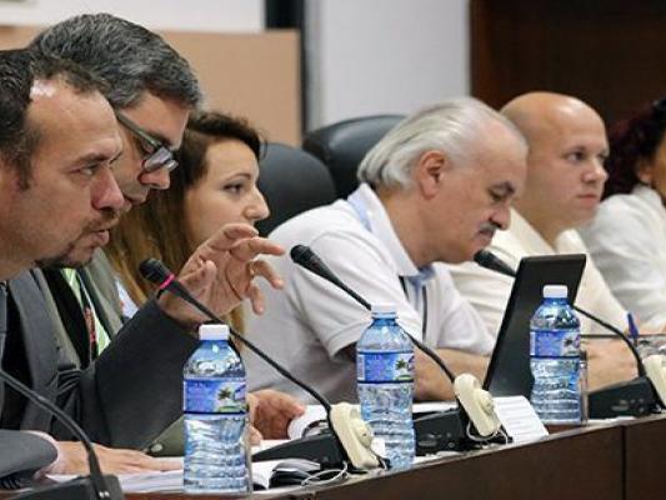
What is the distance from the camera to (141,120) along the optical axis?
18.8 feet

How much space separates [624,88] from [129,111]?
8264 millimetres

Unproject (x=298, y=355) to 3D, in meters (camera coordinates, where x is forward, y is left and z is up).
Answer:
(7.19, 0.07, -0.21)

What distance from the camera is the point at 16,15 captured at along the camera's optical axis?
351 inches

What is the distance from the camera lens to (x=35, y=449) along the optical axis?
439 cm

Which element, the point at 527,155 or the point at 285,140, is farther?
the point at 285,140

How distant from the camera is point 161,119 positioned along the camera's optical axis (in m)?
5.78

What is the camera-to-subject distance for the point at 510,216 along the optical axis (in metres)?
7.78

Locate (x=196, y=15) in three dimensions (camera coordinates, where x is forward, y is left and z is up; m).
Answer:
(10.18, 0.38, 0.65)

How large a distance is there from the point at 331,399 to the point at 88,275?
1.33m

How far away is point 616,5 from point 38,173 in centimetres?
919

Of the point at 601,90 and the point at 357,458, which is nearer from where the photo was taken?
the point at 357,458

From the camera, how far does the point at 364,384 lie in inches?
207

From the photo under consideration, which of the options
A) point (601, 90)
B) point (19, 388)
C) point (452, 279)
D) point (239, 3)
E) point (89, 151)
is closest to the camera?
point (19, 388)

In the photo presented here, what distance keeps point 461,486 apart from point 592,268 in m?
4.25

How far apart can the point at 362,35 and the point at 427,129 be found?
424cm

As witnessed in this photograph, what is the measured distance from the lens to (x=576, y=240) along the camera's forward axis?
30.6 feet

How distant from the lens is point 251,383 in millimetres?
7054

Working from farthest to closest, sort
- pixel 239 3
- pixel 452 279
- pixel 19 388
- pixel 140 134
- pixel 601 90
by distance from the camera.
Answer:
pixel 601 90 > pixel 239 3 > pixel 452 279 > pixel 140 134 > pixel 19 388

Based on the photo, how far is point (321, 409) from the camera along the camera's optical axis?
620 cm

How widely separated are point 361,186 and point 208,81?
96.6 inches

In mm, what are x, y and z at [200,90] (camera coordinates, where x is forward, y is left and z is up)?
(5875, 213, 256)

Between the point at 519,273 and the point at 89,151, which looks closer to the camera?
the point at 89,151
